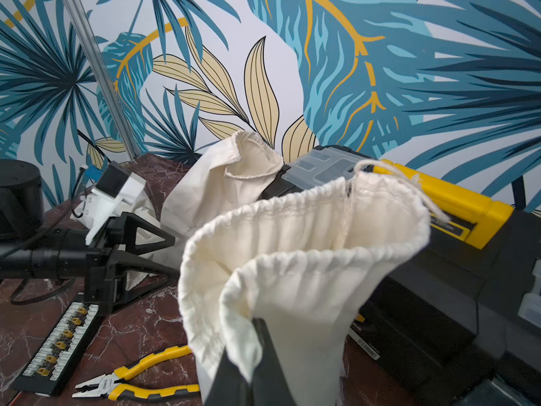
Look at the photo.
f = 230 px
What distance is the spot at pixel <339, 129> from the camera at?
Roughly 49.4 cm.
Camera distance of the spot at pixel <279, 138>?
Roughly 56.3 cm.
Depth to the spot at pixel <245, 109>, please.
Roughly 55.8 cm.
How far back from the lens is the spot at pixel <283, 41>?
Roughly 44.6 cm.
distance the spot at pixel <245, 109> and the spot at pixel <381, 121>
Roughly 29.9 cm.
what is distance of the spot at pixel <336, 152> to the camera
Roughly 41.0 cm.
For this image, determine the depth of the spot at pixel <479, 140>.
Roughly 41.3 cm.
